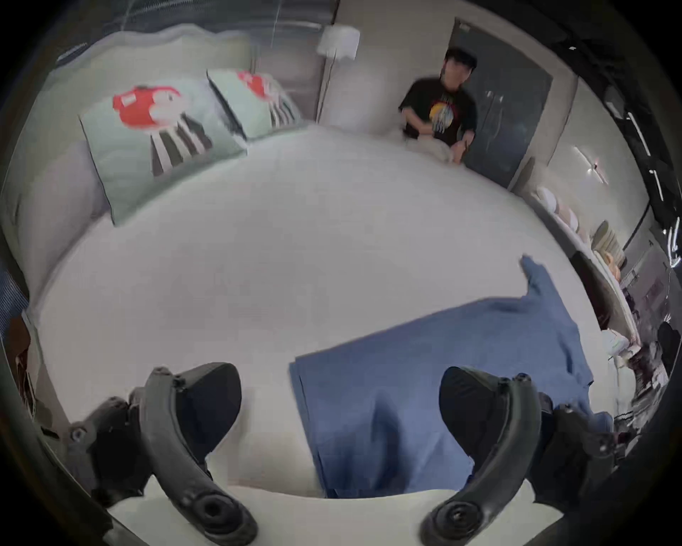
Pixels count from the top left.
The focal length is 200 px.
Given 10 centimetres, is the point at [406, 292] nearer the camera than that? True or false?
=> false
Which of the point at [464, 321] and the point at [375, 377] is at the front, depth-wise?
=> The point at [375, 377] is closest.
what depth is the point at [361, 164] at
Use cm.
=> The point at [361, 164] sits about 54 centimetres away.
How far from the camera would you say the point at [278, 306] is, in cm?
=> Its depth is about 21 centimetres.
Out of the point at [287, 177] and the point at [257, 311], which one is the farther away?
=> The point at [287, 177] lies farther out.
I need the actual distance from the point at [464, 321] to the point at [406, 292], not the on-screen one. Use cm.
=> Just about 9 centimetres.
